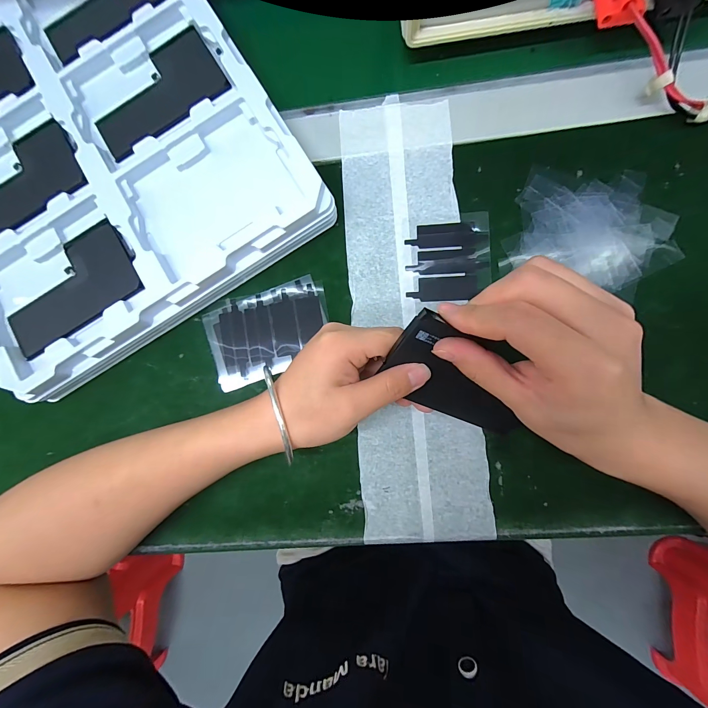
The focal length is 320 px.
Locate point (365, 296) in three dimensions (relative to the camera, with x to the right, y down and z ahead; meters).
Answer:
(0.009, -0.045, 0.249)

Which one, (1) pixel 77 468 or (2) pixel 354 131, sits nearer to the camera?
(1) pixel 77 468

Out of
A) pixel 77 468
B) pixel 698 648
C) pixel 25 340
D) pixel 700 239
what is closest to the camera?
pixel 77 468

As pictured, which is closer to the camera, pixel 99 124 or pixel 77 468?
pixel 77 468

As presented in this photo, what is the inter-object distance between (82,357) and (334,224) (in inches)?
8.68

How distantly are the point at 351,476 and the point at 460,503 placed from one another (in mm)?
80

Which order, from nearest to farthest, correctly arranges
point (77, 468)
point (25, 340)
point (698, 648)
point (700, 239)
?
point (77, 468), point (700, 239), point (25, 340), point (698, 648)

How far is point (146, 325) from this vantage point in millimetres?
240

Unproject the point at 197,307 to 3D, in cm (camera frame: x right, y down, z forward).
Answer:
(-12.4, -3.7, 25.2)

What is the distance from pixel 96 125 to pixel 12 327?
0.175 meters

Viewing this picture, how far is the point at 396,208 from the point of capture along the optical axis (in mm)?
253

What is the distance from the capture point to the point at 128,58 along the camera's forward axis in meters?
0.256

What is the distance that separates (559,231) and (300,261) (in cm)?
20.1

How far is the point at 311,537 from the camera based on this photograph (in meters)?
0.235

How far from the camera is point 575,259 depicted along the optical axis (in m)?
0.237

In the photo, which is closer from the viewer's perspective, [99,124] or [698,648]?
[99,124]

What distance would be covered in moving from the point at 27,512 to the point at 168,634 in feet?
3.624

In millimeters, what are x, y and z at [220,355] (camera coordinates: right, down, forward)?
(-106, 1, 253)

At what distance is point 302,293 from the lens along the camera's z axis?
0.833 ft

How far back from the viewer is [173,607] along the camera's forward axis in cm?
96.1

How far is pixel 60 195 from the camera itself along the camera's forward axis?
0.247m

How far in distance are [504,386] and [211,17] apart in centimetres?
34.0

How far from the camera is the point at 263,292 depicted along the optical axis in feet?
0.843
